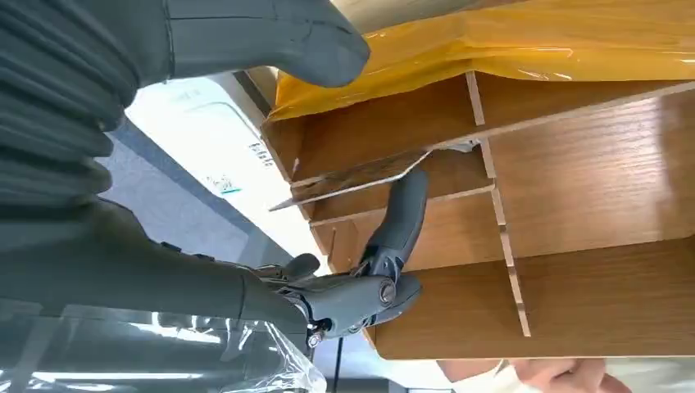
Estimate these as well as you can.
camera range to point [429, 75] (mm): 146
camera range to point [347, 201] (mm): 194
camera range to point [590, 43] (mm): 128
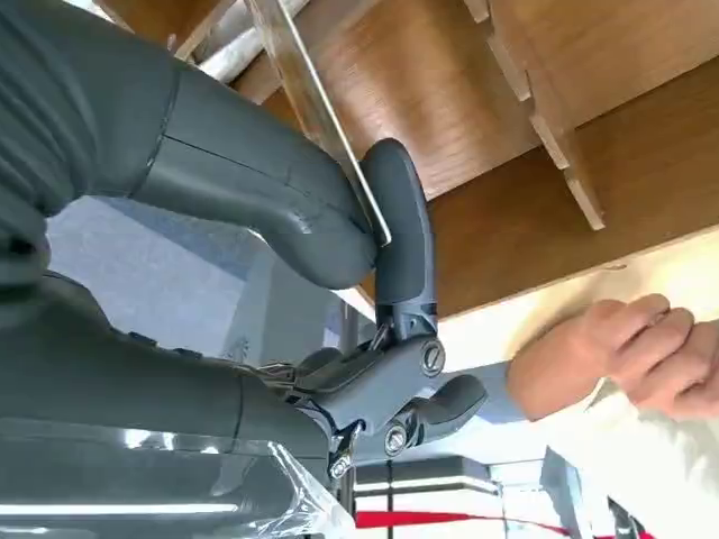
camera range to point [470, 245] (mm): 238
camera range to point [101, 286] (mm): 1940
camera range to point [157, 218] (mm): 1566
